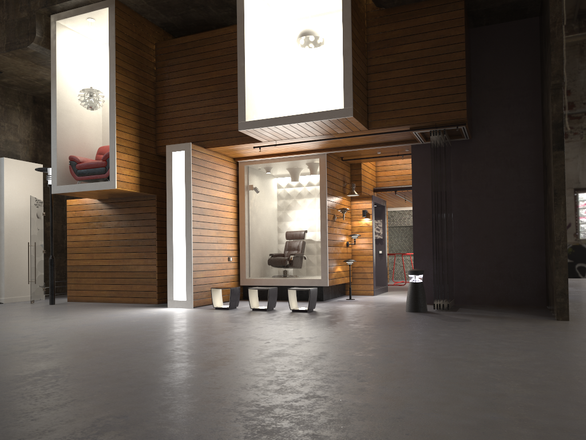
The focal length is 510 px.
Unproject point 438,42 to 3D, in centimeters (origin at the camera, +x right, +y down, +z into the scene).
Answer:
(235, -327, 820)

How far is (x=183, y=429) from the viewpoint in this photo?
2760 millimetres

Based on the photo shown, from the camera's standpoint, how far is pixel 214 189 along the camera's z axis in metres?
10.2

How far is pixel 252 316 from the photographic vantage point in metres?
7.97

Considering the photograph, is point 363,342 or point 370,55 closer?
point 363,342

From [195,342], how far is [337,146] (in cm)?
564

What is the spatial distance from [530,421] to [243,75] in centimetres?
721

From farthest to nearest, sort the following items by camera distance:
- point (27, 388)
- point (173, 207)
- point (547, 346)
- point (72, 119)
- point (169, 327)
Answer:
point (72, 119), point (173, 207), point (169, 327), point (547, 346), point (27, 388)

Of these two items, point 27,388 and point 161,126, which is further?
point 161,126

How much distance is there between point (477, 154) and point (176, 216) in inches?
224

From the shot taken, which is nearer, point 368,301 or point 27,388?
point 27,388

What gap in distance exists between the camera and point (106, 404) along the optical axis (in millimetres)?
3260

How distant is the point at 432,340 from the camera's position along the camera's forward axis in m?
5.50

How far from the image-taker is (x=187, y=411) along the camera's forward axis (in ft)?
10.1

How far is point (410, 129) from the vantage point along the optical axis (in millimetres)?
8427

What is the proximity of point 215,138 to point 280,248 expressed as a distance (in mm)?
3597

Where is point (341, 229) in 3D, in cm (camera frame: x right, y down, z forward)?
(106, -35, 1110)

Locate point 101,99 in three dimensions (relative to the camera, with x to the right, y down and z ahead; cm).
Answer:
(-375, -285, 992)

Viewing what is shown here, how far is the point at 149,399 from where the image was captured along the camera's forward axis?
3365mm

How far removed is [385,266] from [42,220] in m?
8.33

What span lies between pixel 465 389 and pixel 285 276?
25.9 ft

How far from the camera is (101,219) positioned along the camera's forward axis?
10.9m

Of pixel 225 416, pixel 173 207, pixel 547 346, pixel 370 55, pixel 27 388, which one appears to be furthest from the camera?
pixel 173 207
